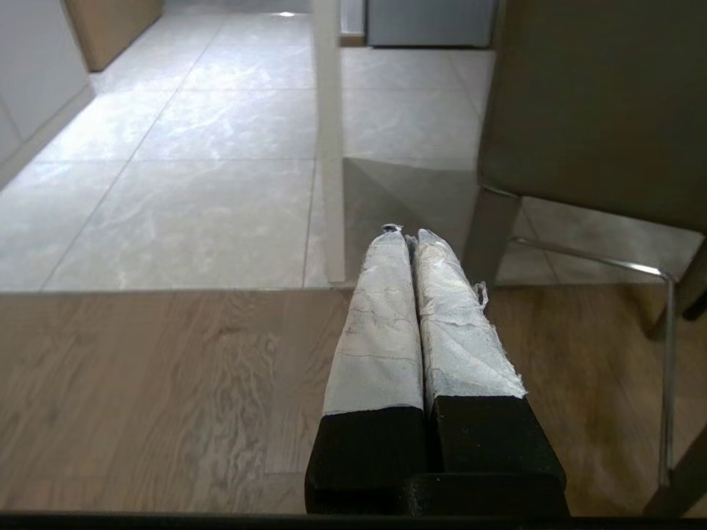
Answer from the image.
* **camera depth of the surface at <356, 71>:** 2.104 metres
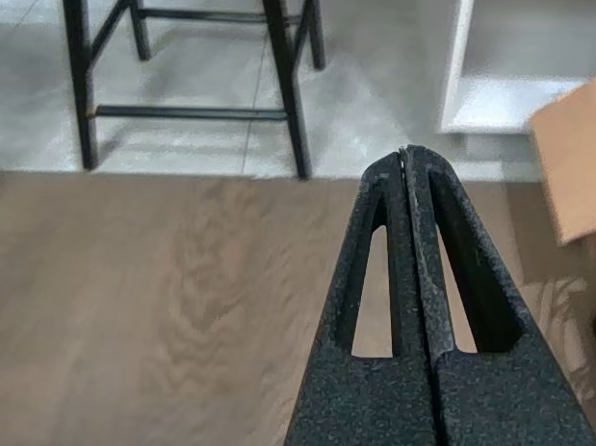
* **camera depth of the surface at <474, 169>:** 1.134 metres
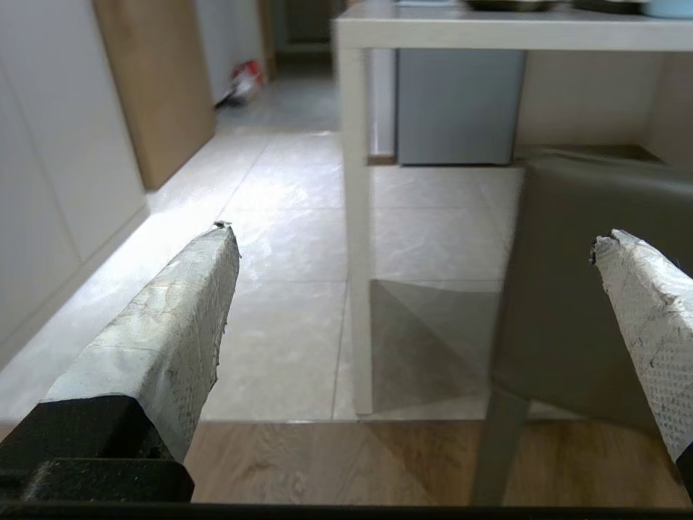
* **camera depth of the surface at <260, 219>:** 2.029 metres
